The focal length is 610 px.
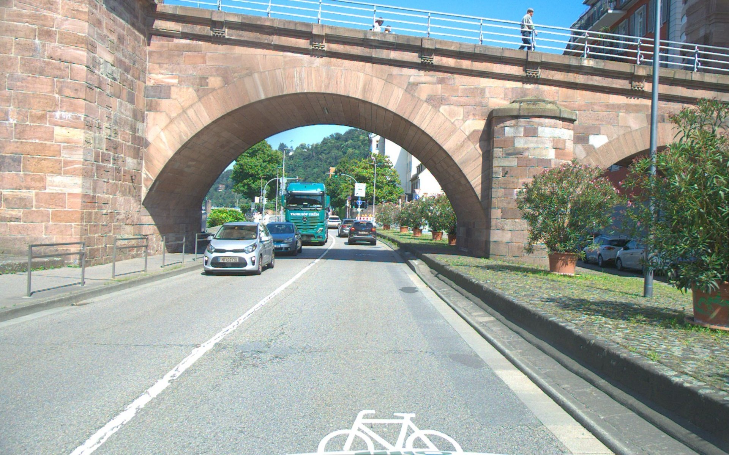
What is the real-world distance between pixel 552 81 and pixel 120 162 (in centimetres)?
1420

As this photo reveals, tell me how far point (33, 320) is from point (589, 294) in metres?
9.10

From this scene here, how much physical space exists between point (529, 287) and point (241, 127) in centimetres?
1521

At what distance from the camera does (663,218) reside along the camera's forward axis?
792 centimetres

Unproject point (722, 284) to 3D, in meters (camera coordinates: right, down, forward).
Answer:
(4.21, 0.69, 7.32)

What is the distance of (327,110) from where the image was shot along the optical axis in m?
24.2

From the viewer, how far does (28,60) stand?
15.3m

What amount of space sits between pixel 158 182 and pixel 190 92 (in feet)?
10.4

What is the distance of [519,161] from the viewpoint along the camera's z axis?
1967 centimetres

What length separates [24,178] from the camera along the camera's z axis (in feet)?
51.6

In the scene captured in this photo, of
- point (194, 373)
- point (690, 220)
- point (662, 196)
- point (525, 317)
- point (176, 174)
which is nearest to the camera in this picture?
point (194, 373)

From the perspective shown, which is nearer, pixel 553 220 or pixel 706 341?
pixel 706 341

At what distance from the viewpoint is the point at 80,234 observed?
16.5 meters

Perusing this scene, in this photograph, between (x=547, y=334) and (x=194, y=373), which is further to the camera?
(x=547, y=334)

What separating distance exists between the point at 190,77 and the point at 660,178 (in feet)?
54.1

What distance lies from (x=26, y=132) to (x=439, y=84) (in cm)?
1246

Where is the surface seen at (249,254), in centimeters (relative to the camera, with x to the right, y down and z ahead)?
(-345, 83, 1747)

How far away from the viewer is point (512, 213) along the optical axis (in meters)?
19.7

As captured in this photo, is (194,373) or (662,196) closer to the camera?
(194,373)

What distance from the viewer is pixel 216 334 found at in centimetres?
824

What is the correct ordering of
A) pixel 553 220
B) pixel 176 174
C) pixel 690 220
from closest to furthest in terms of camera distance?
pixel 690 220 → pixel 553 220 → pixel 176 174

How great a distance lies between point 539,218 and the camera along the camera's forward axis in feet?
52.1

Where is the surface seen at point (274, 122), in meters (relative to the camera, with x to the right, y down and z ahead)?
(-3.93, -3.95, 25.07)
